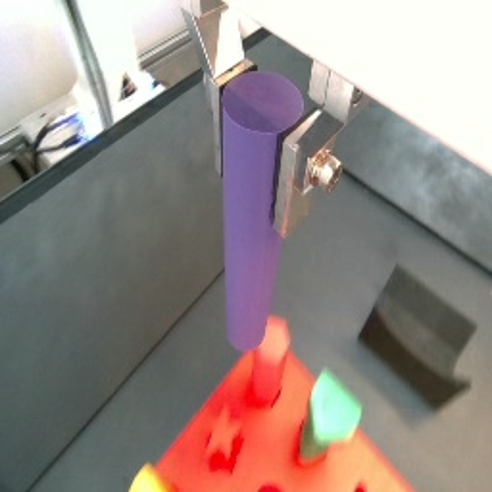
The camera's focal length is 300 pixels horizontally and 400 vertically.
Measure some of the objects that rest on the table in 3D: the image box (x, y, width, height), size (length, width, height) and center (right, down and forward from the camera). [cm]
black curved block: [359, 267, 116, 140]; [11.7, 11.0, 6.5]; [24.3, 8.8, 42.3] cm

